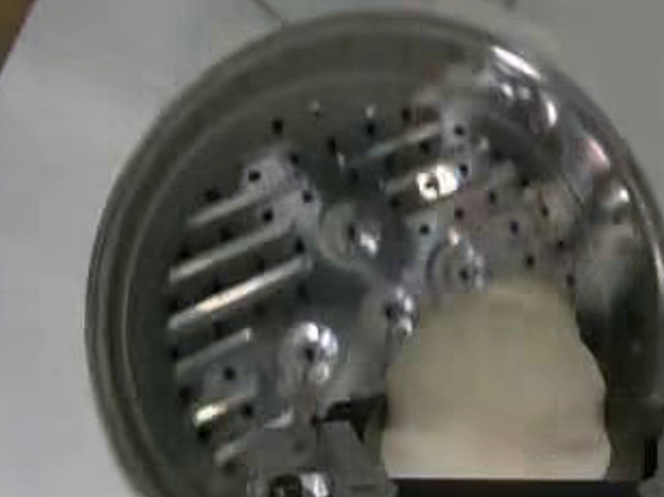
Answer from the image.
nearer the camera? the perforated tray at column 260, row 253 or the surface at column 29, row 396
the perforated tray at column 260, row 253
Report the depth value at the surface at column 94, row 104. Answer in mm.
about 561 mm
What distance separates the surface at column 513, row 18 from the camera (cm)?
about 60.5 cm
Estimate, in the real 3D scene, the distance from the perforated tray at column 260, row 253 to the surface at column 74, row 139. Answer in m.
about 0.225 m
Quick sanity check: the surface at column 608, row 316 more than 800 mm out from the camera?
no
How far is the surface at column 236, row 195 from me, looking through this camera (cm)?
about 40.7 cm
